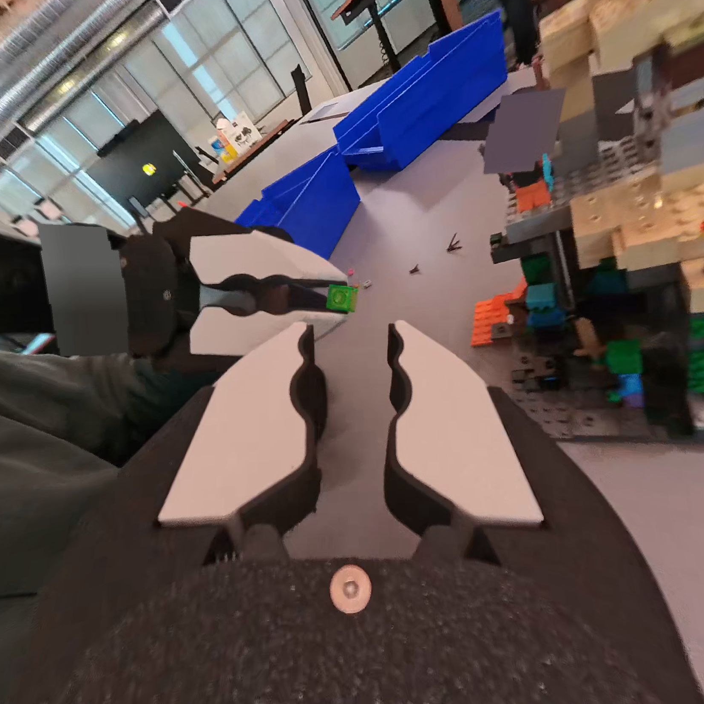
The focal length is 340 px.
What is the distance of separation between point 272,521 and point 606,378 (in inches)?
8.33

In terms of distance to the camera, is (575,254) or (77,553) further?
(575,254)

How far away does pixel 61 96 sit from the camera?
4.695 m

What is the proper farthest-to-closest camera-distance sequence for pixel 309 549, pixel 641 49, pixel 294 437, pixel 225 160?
1. pixel 225 160
2. pixel 309 549
3. pixel 641 49
4. pixel 294 437

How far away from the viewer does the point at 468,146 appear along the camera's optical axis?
538 millimetres

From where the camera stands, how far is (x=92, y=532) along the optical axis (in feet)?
0.198

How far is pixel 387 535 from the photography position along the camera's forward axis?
21.9 centimetres

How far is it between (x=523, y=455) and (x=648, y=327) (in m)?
0.193

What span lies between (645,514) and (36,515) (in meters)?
0.343

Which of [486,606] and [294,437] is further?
[294,437]

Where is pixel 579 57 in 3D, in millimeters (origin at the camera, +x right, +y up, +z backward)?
(103, 133, -153)

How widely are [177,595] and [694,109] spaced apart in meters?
0.191

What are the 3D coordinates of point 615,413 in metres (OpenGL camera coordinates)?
(0.143, -0.033, -0.186)

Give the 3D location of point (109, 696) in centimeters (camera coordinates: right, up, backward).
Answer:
(-2.8, -4.0, -4.1)

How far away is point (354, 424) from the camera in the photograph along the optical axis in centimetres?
29.5

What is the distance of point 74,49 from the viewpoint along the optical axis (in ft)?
13.140

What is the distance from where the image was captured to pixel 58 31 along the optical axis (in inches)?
144.66

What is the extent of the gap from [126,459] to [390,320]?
33.0cm

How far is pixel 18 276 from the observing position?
0.496ft

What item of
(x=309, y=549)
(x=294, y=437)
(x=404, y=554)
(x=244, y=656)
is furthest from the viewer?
(x=309, y=549)

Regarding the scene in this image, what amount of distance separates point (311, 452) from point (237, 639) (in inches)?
1.38

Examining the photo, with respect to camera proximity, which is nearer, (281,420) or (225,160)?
(281,420)

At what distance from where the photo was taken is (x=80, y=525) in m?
0.235
